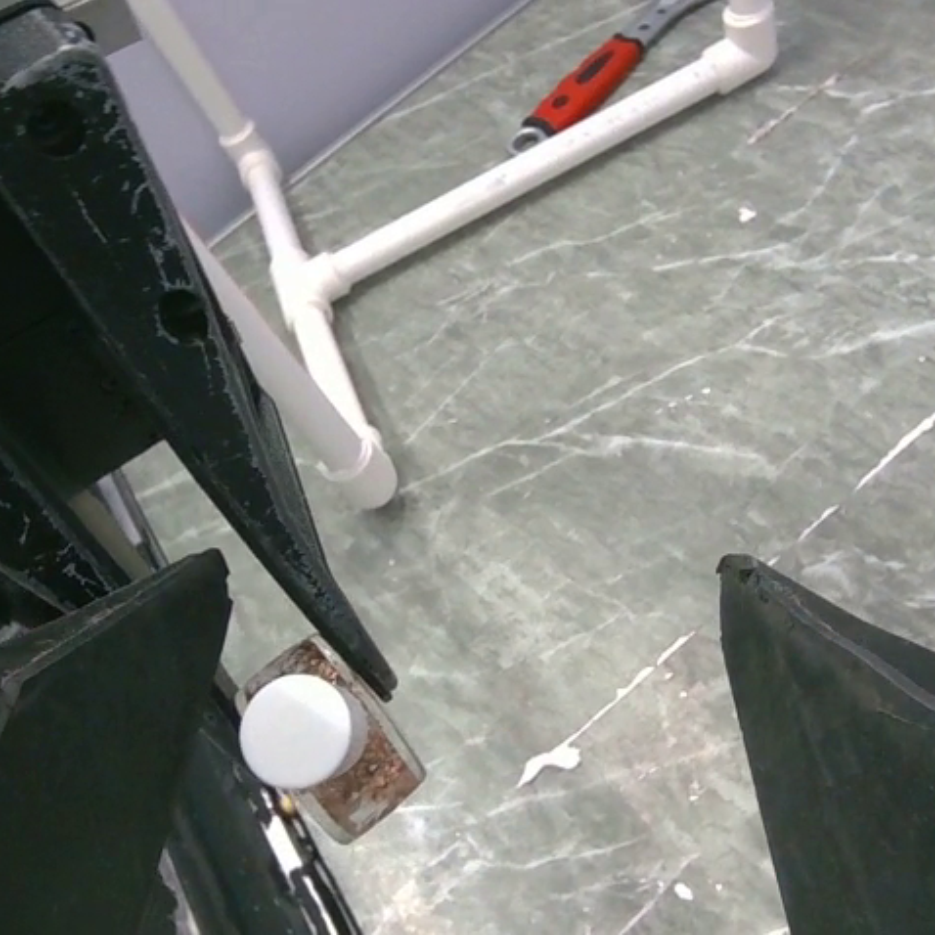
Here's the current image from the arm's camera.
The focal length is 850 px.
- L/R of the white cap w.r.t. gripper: left
